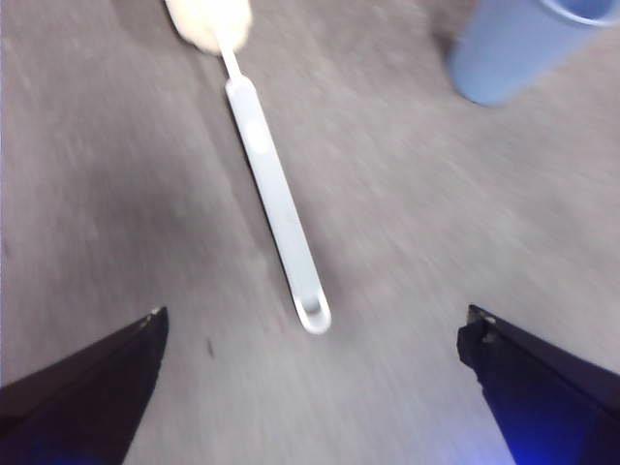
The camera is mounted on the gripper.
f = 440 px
Only counting the approach direction, the grey handle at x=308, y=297 is forward of the fingertip plane by 5.2 inches.
